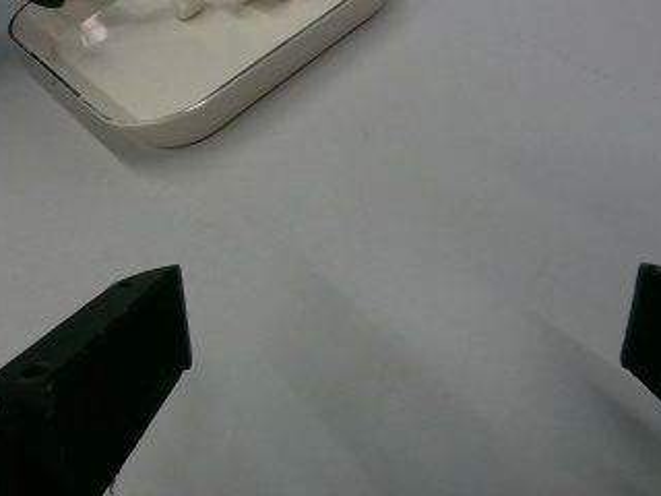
which is nearer, pixel (488, 71) or pixel (15, 100) Answer: pixel (488, 71)
i need the depth for pixel (246, 85) Answer: about 6.8 inches
Which is the far one, pixel (569, 315) or pixel (178, 356)? Answer: pixel (569, 315)
I want to know how far pixel (581, 381) is from the camera. Answer: about 4.1 inches
Depth reading at pixel (500, 21)? Answer: about 7.3 inches
How far would I have to move to get from pixel (569, 315) to pixel (246, 85) in a straight line? Answer: about 5.3 inches
What's the length of the vector from pixel (581, 381) to pixel (15, 100)? Answer: about 10.4 inches
